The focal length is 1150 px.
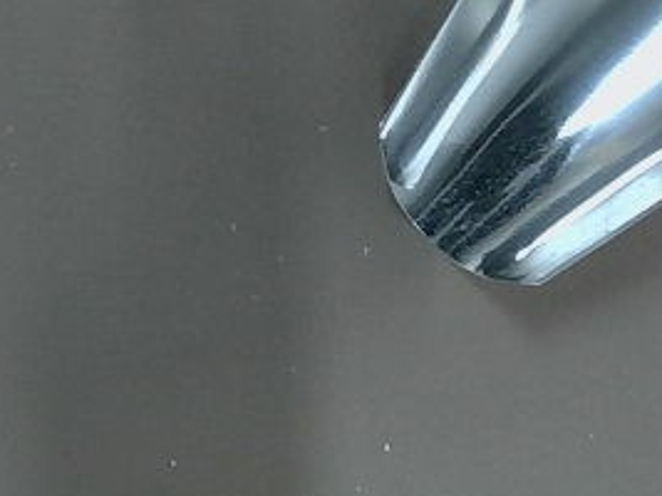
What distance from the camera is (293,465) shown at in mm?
370

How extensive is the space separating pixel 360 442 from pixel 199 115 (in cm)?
12.0

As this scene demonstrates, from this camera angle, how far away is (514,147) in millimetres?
351

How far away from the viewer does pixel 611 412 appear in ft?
1.187

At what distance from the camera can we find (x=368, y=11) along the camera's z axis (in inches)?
14.85

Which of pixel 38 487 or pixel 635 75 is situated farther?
pixel 38 487

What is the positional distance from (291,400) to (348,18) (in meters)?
0.126

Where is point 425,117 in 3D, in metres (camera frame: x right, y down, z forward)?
(0.029, -0.040, 0.356)

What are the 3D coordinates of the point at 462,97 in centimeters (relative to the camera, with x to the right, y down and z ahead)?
(4.0, -4.6, 35.3)

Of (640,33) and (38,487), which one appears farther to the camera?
(38,487)

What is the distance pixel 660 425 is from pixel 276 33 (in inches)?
6.96

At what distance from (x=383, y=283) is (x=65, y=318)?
0.106 metres

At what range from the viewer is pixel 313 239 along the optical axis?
0.374m

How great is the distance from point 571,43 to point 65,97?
166 mm

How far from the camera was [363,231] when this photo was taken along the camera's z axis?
0.373m

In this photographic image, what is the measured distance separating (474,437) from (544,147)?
0.095 m

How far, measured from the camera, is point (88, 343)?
379mm

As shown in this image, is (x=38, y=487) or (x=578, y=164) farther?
(x=38, y=487)

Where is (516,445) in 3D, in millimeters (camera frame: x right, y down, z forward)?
(59, 63, 364)

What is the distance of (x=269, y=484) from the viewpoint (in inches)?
14.58

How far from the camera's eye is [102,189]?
0.381m
